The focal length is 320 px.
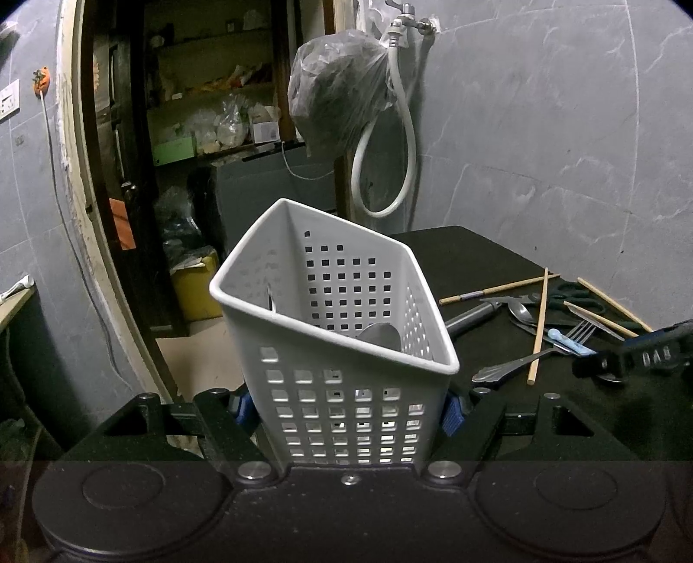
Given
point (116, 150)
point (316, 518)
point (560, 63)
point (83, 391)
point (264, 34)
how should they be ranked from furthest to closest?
point (264, 34)
point (116, 150)
point (83, 391)
point (560, 63)
point (316, 518)

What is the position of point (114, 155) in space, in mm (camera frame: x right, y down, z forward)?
(-1128, -679, 1120)

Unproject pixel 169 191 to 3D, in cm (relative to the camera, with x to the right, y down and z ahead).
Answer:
(-103.2, -60.5, 155.3)

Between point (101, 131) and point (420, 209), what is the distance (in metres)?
1.494

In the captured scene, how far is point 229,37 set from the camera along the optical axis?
54.77 inches

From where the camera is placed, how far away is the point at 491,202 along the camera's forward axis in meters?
0.584

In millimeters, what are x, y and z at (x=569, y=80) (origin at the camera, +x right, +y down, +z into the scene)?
(329, -329, 321)

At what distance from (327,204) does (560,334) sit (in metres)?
0.995

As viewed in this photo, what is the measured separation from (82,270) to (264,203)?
2.238ft

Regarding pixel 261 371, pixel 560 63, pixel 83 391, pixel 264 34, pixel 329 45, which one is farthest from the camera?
pixel 264 34

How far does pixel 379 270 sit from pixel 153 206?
1.729 meters

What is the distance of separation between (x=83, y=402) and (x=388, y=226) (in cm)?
115.9

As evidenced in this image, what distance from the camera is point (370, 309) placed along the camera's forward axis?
213mm

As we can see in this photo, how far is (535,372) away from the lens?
0.930 ft

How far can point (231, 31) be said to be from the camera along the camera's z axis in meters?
1.373

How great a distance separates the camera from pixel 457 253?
55.7 centimetres

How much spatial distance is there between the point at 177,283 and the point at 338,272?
1646mm

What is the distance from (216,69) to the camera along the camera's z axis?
1480 mm

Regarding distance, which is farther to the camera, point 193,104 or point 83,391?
point 193,104

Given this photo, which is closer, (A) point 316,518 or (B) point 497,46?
(A) point 316,518

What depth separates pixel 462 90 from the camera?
54.4 centimetres

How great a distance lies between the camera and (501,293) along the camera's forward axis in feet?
1.401

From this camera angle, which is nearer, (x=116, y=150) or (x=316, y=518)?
(x=316, y=518)
